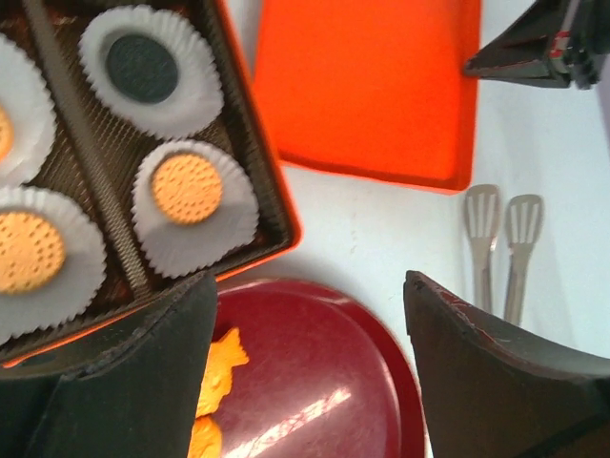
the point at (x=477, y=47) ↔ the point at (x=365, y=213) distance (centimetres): 19.6
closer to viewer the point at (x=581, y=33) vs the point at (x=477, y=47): point at (x=581, y=33)
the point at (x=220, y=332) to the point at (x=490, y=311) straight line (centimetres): 29.7
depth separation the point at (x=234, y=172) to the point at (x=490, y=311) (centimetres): 13.5
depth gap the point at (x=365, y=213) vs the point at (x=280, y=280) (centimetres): 7.0
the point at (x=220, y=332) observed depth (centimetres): 30.3
